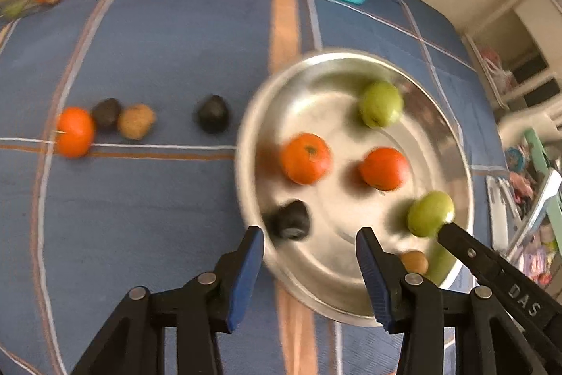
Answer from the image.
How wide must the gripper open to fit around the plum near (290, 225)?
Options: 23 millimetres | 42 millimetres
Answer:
23 millimetres
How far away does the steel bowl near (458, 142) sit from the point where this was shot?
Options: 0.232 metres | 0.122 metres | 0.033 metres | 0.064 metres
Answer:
0.232 metres
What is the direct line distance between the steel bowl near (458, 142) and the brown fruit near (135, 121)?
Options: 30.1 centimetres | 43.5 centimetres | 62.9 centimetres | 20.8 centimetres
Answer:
30.1 centimetres
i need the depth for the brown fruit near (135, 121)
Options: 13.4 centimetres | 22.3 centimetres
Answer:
13.4 centimetres
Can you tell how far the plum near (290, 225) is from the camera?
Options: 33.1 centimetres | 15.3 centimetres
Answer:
15.3 centimetres
